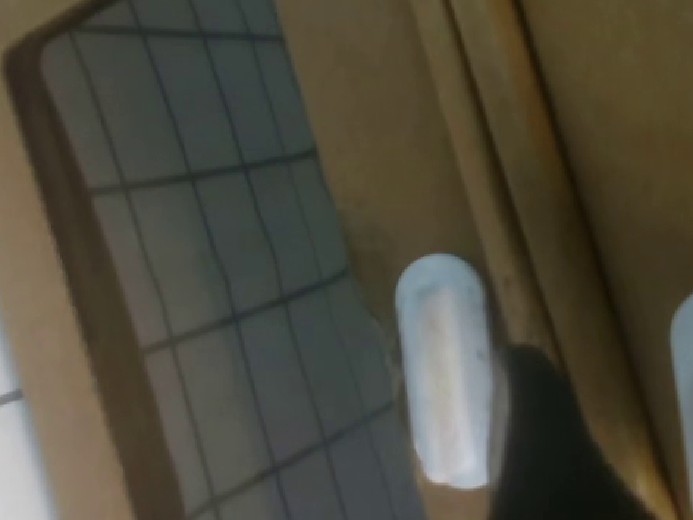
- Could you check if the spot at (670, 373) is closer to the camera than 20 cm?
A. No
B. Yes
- B
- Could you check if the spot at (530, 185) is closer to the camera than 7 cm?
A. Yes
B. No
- B
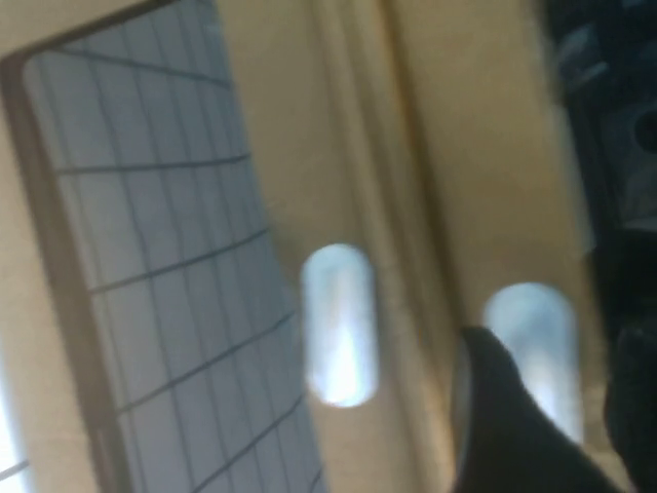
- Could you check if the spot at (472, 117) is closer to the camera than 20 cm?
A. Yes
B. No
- A
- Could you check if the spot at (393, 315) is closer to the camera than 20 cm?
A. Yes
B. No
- A
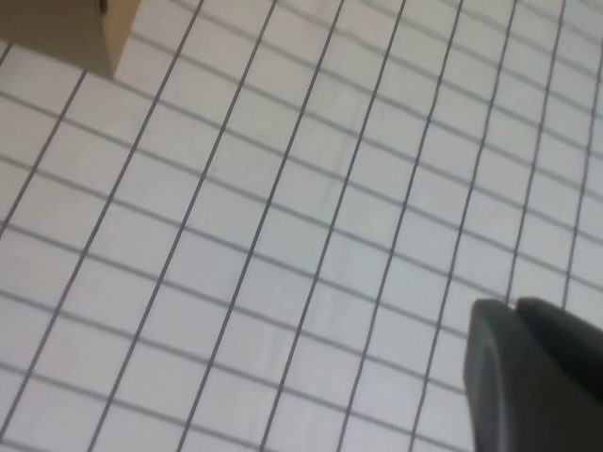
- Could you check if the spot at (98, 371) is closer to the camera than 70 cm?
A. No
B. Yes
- B
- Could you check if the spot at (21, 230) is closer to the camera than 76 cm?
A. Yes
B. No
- A
